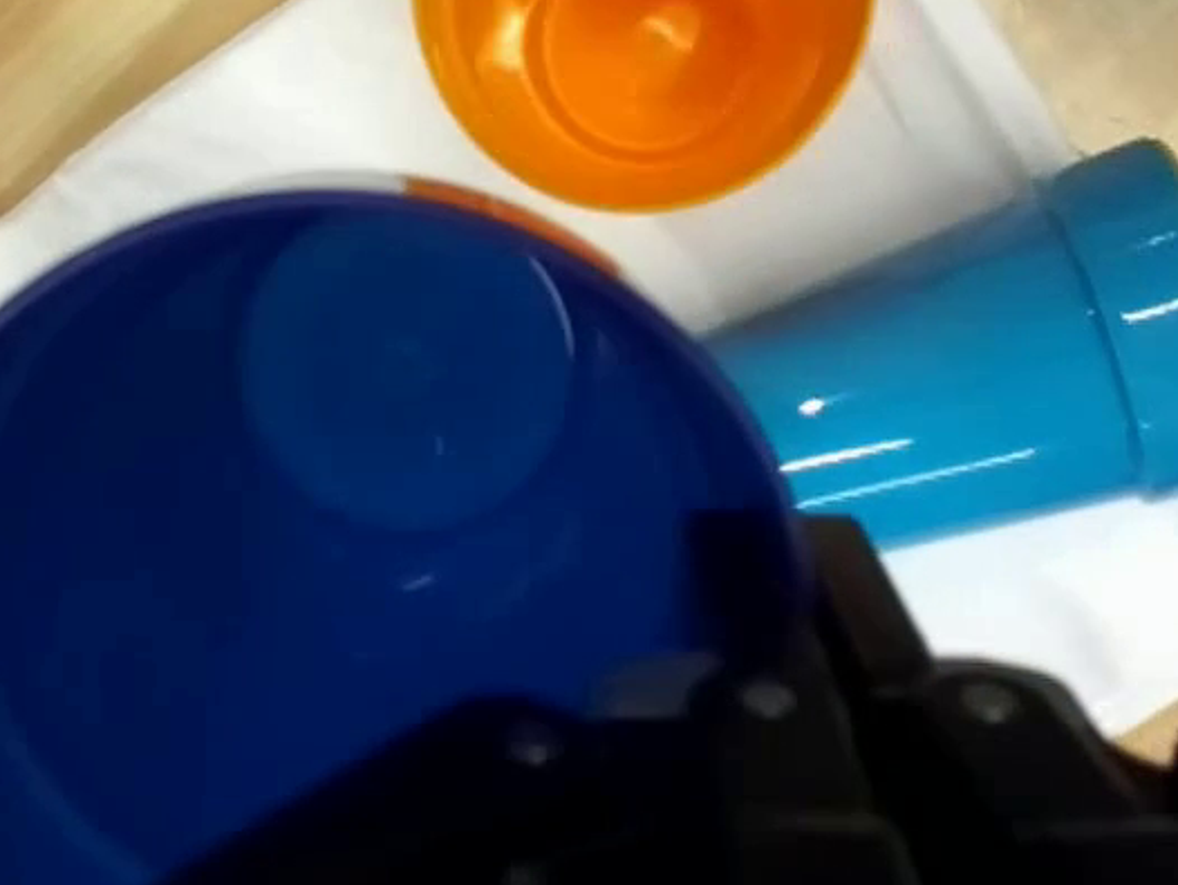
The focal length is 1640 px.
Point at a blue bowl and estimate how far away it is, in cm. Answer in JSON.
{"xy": [319, 451], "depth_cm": 22.3}
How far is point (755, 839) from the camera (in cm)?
10.1
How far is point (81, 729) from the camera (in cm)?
20.0
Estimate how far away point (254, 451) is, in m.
0.22
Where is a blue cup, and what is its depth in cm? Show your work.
Location: (1015, 379)
Edge pixels: (939, 239), (1054, 507)
Span in the image = sqrt((1054 - 939)^2 + (507 - 239)^2) = 292 px
True span: about 7.1 cm
Depth = focal length * true span / span in the image = 1640 * 7.1 / 292 = 39.9 cm
